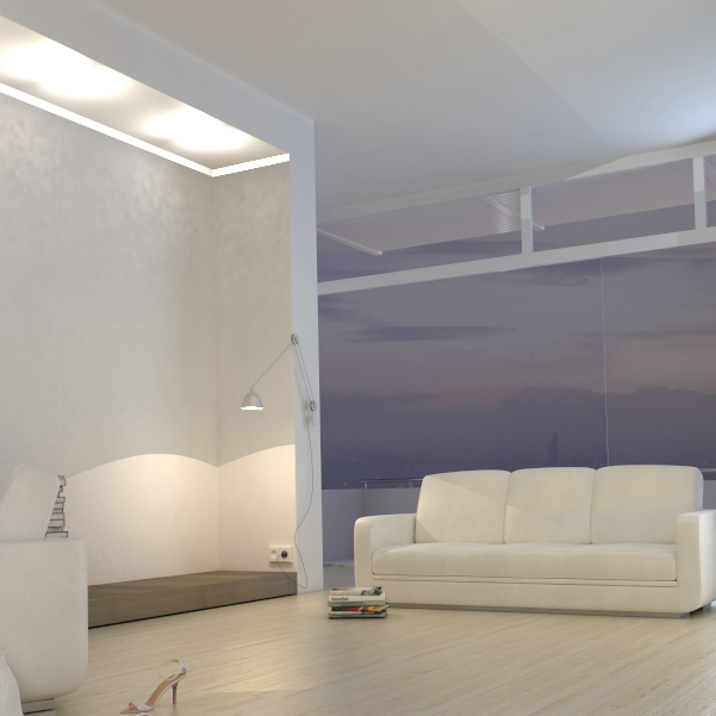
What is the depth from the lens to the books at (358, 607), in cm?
617.1
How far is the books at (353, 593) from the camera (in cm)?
618.1
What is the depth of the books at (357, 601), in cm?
617.7
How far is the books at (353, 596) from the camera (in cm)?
617.9
